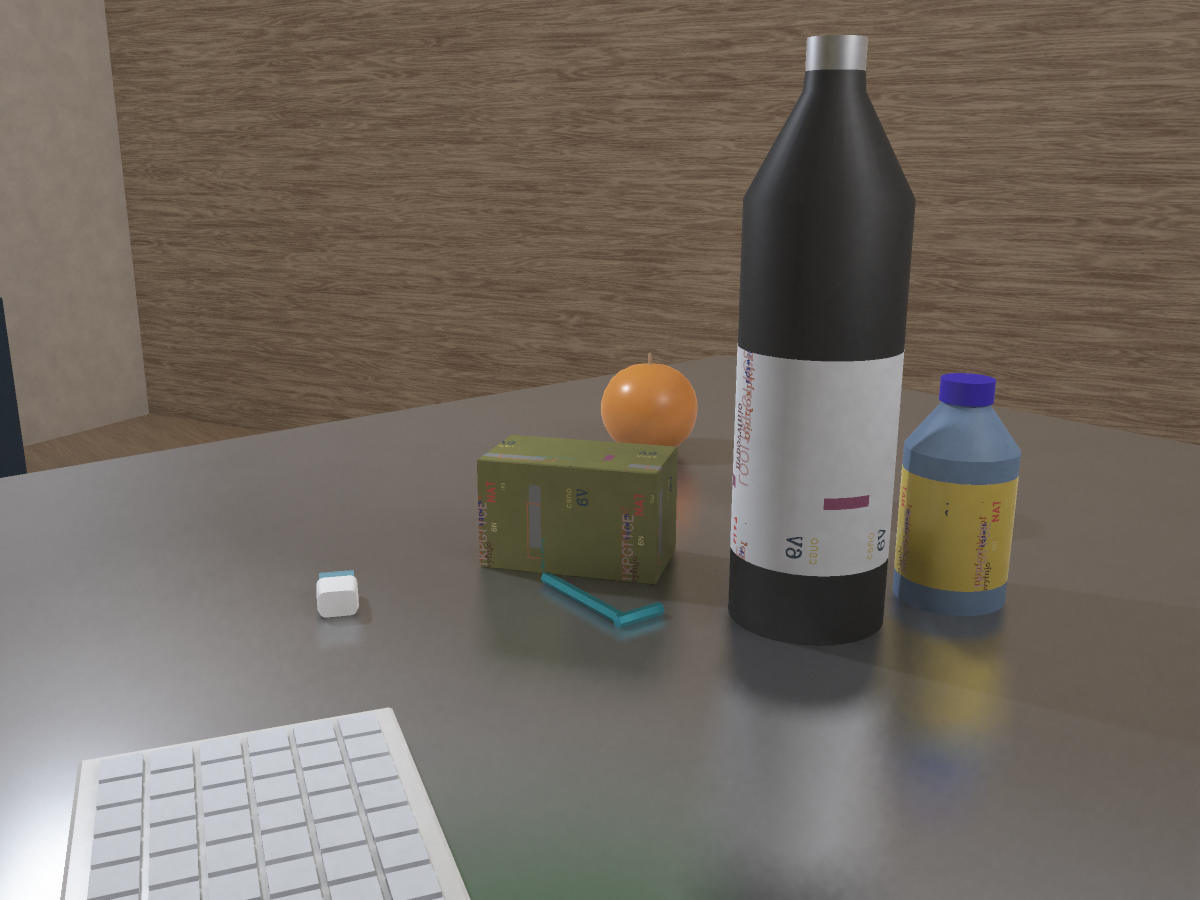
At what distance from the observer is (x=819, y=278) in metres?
0.541

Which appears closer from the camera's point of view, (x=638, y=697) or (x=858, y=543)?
(x=638, y=697)

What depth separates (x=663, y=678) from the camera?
55.5cm

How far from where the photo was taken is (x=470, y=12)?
341.9cm

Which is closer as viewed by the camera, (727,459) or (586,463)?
(586,463)

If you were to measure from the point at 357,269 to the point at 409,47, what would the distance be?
768 millimetres

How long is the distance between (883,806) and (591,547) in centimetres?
27.2

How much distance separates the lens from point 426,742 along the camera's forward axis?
0.495 m

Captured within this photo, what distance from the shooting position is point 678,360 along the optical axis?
3385 millimetres

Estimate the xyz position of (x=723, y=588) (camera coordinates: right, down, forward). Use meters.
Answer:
(0.075, 0.084, 0.668)

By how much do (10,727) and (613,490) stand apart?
1.103 feet

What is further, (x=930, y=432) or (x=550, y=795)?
(x=930, y=432)

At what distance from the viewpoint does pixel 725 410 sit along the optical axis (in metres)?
1.117

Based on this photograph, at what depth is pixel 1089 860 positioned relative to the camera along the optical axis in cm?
41.4

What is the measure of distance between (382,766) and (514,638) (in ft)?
0.533

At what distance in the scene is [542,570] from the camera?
689 mm

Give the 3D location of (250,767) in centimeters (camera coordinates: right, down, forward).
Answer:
(-14.2, 12.9, 44.9)
